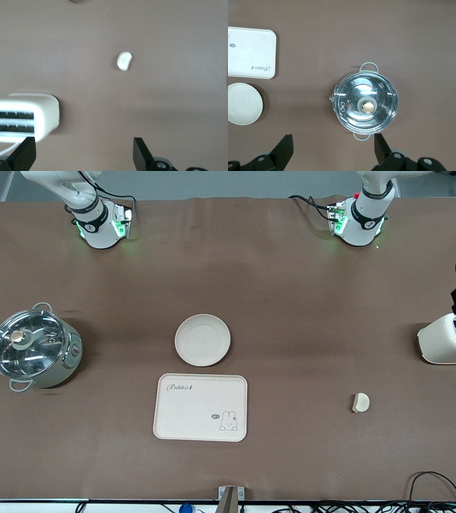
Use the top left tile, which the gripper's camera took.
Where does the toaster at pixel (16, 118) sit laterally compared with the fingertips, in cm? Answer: left: 23.9
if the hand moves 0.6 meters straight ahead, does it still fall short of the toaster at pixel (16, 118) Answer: no
